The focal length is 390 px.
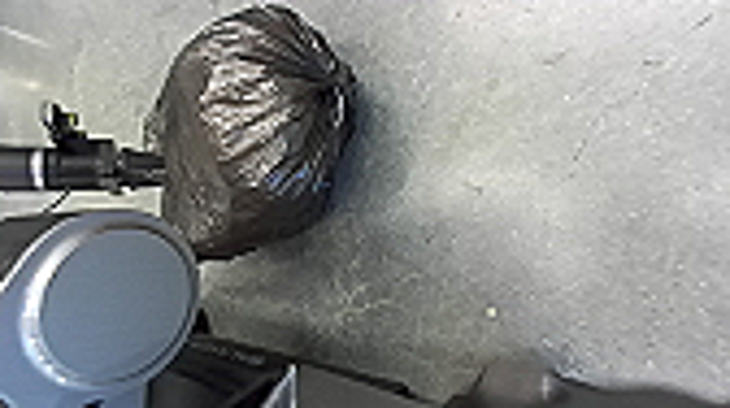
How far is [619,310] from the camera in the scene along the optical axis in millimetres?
361

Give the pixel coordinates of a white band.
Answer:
(36, 167)

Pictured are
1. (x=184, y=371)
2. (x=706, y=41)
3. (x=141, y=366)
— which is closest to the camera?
(x=141, y=366)

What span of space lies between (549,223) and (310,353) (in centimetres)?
37.1

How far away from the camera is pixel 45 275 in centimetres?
23.3

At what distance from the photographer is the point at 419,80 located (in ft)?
1.551

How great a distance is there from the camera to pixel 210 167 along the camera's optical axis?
1.391 ft

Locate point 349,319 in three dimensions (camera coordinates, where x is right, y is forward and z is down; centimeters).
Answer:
(-1.9, 52.8, 15.6)

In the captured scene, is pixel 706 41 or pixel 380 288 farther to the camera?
pixel 380 288

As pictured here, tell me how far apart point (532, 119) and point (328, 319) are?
14.37 inches

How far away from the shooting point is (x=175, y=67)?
442mm

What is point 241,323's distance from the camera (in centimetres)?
65.2

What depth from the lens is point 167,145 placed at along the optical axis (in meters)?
0.470

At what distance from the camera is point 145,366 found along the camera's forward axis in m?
0.282

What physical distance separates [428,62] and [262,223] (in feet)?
0.889

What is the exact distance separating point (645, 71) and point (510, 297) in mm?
247

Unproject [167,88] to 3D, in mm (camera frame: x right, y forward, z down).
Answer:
(-234, 466, -137)

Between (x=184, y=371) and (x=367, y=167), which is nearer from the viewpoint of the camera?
(x=184, y=371)
